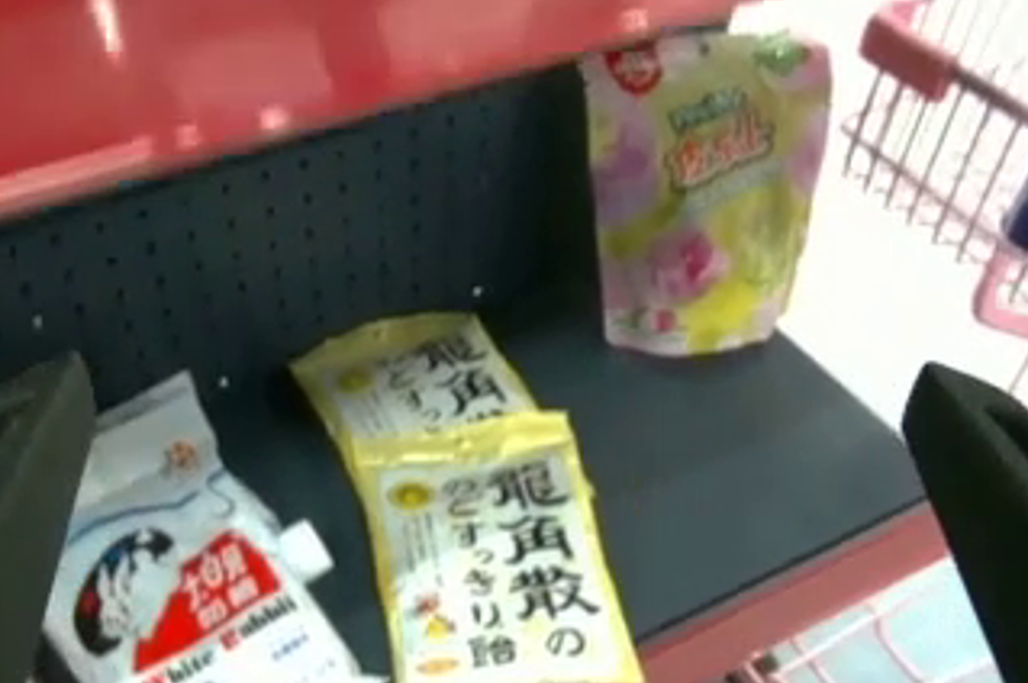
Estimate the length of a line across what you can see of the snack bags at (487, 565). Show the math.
Physical size: about 12.3 cm
Edge pixels: (380, 585), (596, 546)
Size in pixels = sqrt((596 - 380)^2 + (585 - 546)^2) = 219 px
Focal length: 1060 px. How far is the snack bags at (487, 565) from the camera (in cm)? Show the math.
Distance = focal length * physical size / size in pixels = 1060 * 12.3 / 219 = 59.5 cm
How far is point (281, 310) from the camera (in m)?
0.694
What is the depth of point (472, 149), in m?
0.678
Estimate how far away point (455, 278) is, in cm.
74.8
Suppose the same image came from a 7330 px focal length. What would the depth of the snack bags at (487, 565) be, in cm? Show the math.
Distance = focal length * physical size / size in pixels = 7330 * 12.3 / 219 = 411.7 cm
